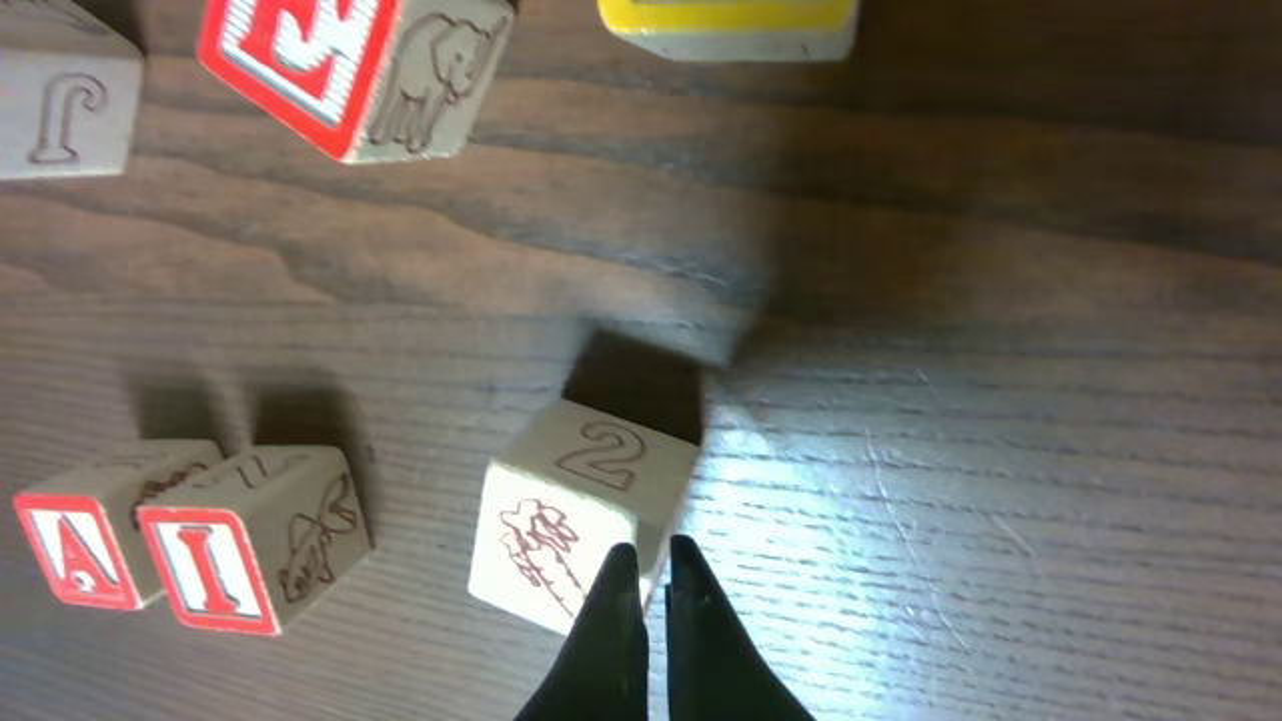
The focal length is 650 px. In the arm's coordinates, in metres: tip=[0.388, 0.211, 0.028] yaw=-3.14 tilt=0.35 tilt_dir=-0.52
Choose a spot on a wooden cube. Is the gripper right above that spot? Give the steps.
Wooden cube: pixel (69, 63)
Spot straight below the gripper: (690, 490)
Error right in the picture ≈ -0.119 m
Error up in the picture ≈ 0.080 m
Picture right, in the arm's axes = (cos(yaw), sin(yaw)) = (cos(-3.14), sin(-3.14)) = (-1.000, -0.002)
Picture up, in the arm's axes = (-sin(yaw), cos(yaw)) = (0.002, -1.000)
Move = error right × picture right + error up × picture up = -0.119 × (-1.000, -0.002) + 0.080 × (0.002, -1.000) = (0.119, -0.080) m
Goal = tip + move = (0.388, 0.211) + (0.119, -0.080) = (0.507, 0.131) m
Distance to move = √(0.119² + (-0.080)²) = 0.143 m
Lined up (within 0.02 m)? 0.143 ≥ 0.02, so no
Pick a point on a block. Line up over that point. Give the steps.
Block: pixel (255, 533)
Spot straight below the gripper: (690, 490)
Error right in the picture ≈ -0.082 m
Error up in the picture ≈ -0.010 m
Picture right, in the arm's axes = (cos(yaw), sin(yaw)) = (cos(-3.14), sin(-3.14)) = (-1.000, -0.002)
Picture up, in the arm's axes = (-sin(yaw), cos(yaw)) = (0.002, -1.000)
Move = error right × picture right + error up × picture up = -0.082 × (-1.000, -0.002) + (-0.010) × (0.002, -1.000) = (0.082, 0.010) m
Goal = tip + move = (0.388, 0.211) + (0.082, 0.010) = (0.470, 0.221) m
Distance to move = √(0.082² + 0.010²) = 0.083 m
Lined up before the move (within 0.02 m)? 0.083 ≥ 0.02, so no
